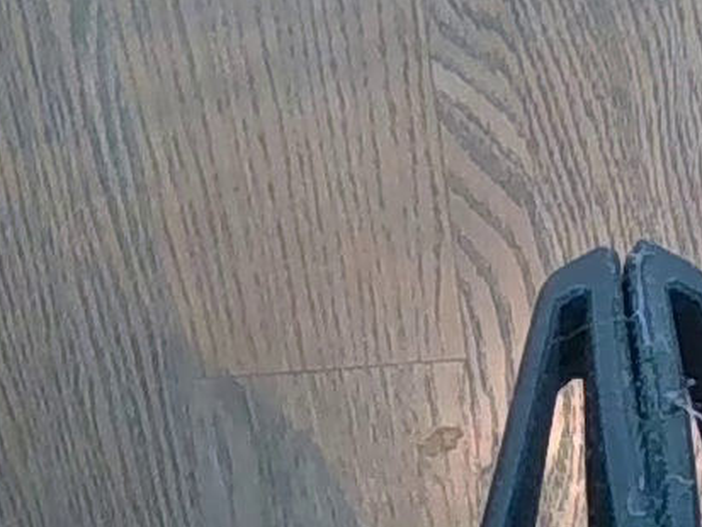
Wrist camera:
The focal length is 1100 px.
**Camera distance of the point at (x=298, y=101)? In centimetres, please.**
~45.8 centimetres

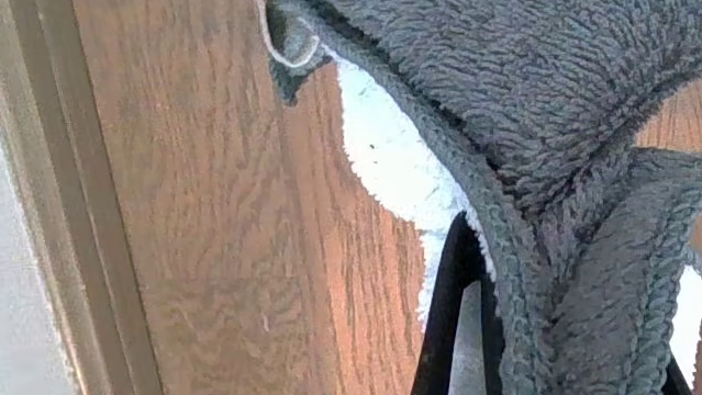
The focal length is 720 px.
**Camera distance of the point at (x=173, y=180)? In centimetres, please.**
~51.0 centimetres

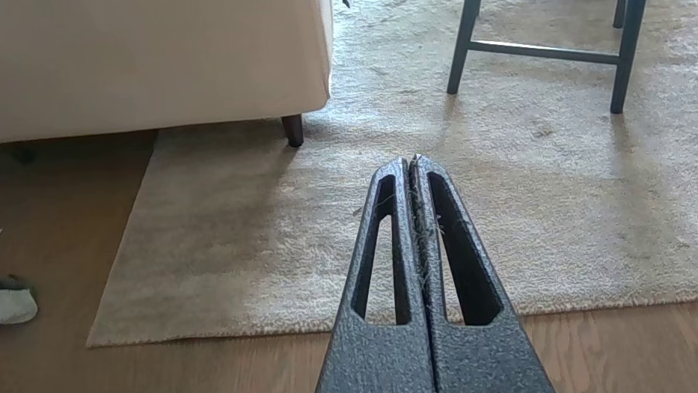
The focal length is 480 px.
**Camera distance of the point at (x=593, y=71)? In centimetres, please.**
~115.4 centimetres

